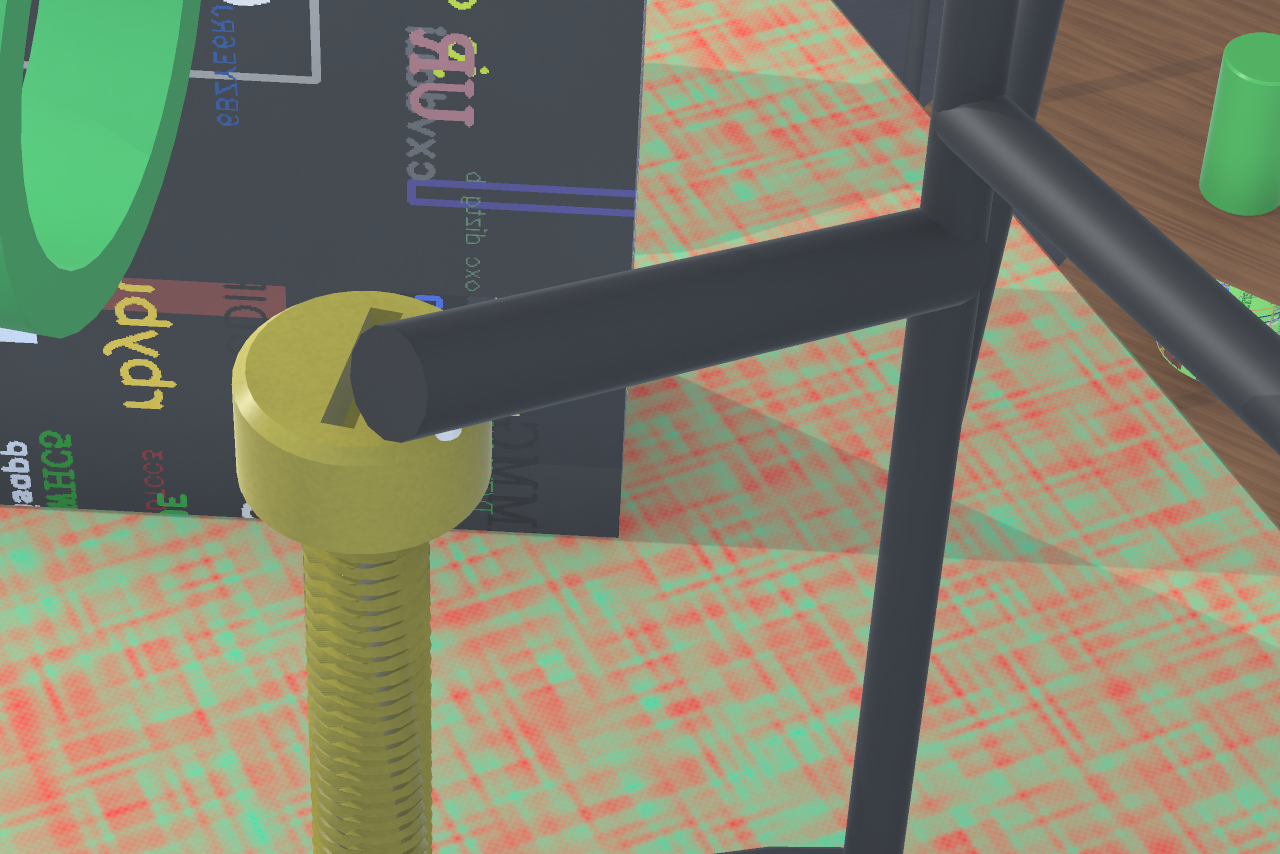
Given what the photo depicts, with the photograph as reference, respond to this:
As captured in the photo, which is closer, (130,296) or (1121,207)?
(1121,207)

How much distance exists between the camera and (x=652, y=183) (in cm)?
81.2

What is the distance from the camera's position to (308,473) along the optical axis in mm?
402

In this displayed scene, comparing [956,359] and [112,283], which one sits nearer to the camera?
[956,359]

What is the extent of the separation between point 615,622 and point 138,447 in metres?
0.103

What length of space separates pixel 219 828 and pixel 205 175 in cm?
12.3

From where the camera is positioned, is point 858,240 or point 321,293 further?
point 321,293

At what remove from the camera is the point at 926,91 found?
219.8 cm

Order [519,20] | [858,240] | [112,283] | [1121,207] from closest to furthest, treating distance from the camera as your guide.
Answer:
1. [1121,207]
2. [858,240]
3. [112,283]
4. [519,20]

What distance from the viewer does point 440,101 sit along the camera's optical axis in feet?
2.133

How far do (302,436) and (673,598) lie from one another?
31.9 centimetres

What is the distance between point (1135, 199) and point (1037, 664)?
3.410 ft

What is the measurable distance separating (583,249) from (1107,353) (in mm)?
153

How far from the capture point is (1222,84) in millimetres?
1677

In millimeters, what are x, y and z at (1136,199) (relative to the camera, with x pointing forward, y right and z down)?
(1719, 242, -111)

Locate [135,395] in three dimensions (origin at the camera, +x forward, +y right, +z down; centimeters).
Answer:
(70.3, -10.1, -0.6)

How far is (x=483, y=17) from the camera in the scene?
2.089 ft

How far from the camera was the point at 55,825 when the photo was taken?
664 millimetres

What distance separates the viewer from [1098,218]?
16.04 inches

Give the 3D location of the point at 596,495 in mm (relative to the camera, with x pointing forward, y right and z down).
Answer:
(717, -9, 14)

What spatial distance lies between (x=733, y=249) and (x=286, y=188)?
0.251 meters

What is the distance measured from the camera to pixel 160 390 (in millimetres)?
702

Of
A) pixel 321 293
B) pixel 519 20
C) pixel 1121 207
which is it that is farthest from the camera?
pixel 321 293
